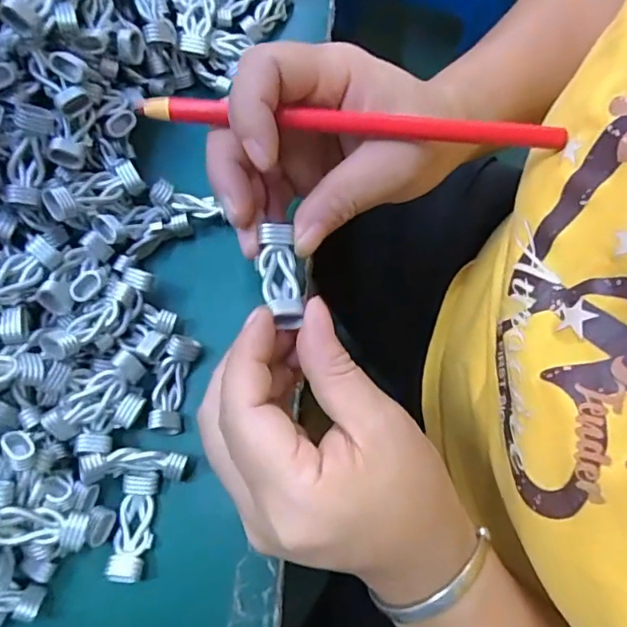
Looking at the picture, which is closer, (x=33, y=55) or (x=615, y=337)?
(x=615, y=337)

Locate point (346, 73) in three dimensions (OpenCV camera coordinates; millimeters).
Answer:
(13, -95, 213)

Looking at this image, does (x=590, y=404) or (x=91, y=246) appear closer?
(x=590, y=404)

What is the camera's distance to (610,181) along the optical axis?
19.8 cm

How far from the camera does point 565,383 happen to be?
0.619 ft

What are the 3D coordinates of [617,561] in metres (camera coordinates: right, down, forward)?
(0.089, 0.073, 0.160)

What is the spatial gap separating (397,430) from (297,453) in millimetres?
41

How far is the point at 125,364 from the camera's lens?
24.0 centimetres

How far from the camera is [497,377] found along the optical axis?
0.760ft

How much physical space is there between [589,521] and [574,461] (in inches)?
0.70

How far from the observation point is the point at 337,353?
203 mm

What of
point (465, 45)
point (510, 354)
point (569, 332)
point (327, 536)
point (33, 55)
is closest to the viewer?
point (327, 536)

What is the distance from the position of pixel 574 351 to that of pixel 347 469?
0.296 feet

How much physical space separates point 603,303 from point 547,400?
0.040 m

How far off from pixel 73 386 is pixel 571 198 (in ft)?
0.725

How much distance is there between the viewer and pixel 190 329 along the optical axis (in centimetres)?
27.6

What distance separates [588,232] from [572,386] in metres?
0.060

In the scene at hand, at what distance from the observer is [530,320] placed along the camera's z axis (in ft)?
0.694

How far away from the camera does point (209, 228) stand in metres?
0.291

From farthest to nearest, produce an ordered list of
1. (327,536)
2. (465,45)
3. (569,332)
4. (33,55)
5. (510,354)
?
1. (465,45)
2. (33,55)
3. (510,354)
4. (569,332)
5. (327,536)

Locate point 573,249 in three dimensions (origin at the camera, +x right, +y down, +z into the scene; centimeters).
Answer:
(10.0, -2.5, 20.7)

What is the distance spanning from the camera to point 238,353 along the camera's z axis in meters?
0.189

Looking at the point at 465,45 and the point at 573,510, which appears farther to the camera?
the point at 465,45
